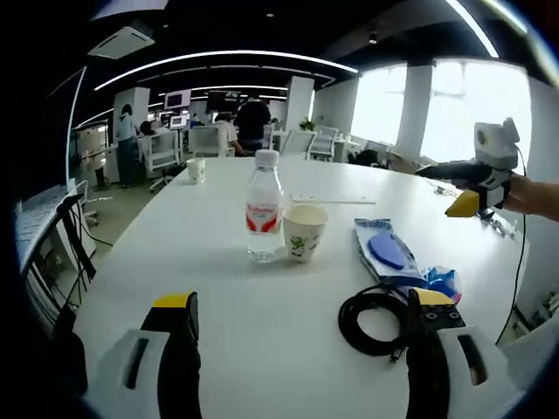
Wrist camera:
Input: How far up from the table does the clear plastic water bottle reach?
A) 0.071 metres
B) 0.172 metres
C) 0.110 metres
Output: B) 0.172 metres
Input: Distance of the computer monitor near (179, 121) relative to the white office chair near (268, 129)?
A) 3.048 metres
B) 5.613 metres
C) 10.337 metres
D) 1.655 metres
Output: D) 1.655 metres
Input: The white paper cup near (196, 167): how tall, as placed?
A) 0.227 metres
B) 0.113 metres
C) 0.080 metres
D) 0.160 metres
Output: C) 0.080 metres
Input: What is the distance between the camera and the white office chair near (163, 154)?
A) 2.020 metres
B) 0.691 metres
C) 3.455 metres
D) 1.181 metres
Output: A) 2.020 metres
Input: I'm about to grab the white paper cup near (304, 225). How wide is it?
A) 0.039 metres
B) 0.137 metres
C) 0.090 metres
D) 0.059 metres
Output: D) 0.059 metres
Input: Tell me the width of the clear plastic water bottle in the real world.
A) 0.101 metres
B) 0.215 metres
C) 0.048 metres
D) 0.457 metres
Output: C) 0.048 metres
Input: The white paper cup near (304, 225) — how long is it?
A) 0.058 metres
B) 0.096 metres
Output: B) 0.096 metres
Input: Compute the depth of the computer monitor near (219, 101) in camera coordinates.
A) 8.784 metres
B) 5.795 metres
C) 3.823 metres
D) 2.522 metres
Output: D) 2.522 metres
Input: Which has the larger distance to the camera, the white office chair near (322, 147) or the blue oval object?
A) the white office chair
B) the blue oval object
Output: A) the white office chair
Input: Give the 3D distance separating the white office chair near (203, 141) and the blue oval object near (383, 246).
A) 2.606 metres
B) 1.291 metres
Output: A) 2.606 metres
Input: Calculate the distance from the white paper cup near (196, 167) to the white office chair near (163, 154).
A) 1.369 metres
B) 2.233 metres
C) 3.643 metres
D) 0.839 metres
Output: B) 2.233 metres
